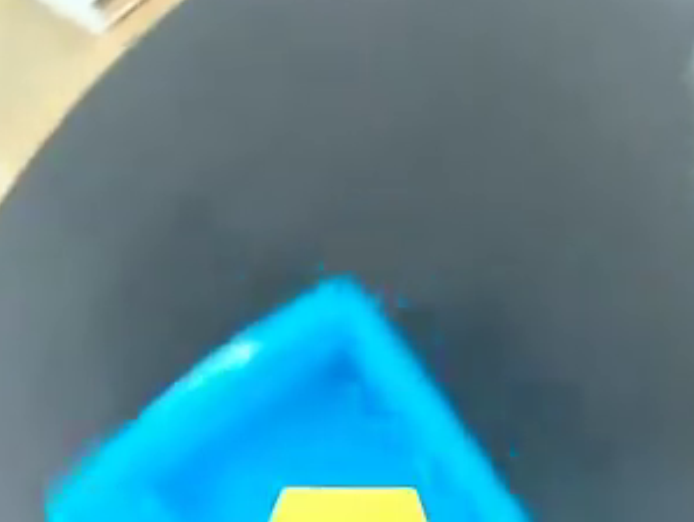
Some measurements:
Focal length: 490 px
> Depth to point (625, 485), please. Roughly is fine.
~18 cm
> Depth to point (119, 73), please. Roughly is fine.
~27 cm
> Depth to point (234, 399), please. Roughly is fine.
~18 cm
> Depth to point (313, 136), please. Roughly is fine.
~23 cm
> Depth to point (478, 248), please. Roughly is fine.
~21 cm
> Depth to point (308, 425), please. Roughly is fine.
~21 cm
